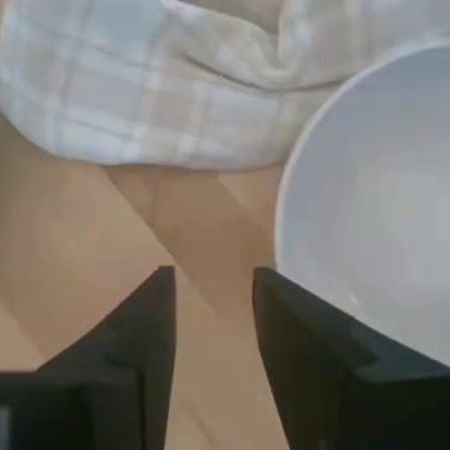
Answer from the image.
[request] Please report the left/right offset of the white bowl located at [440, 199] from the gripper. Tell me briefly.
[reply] Roughly 13.6 centimeters to the right.
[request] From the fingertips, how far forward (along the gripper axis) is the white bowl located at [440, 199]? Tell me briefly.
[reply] Approx. 11.9 centimeters.
